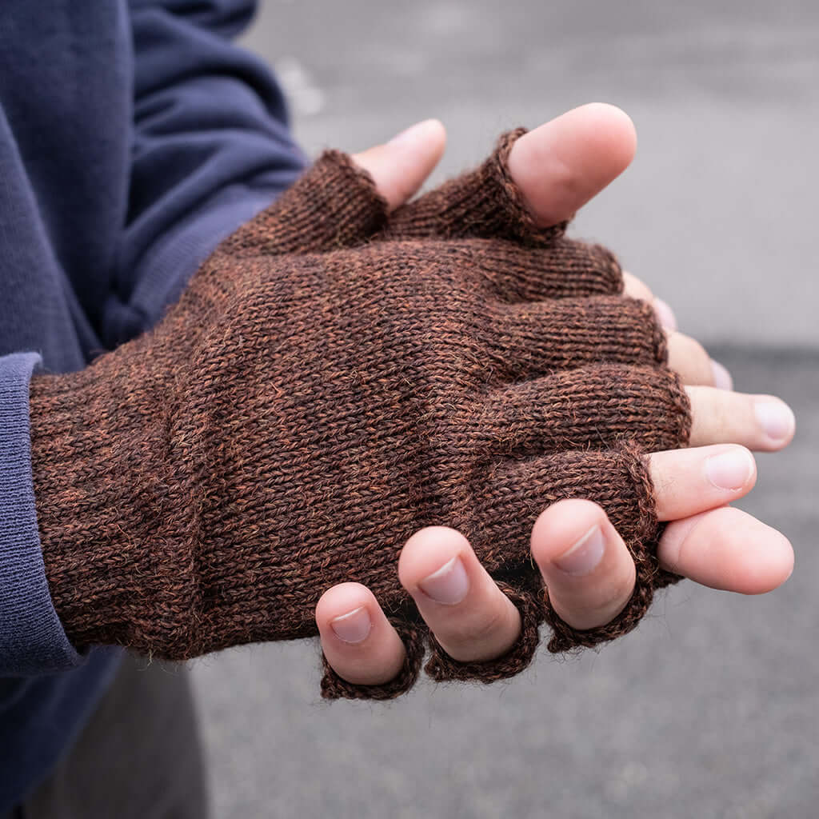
From the viewpoint of this photo, the brown knitted mitt at [350, 429] is 0.31 m away.
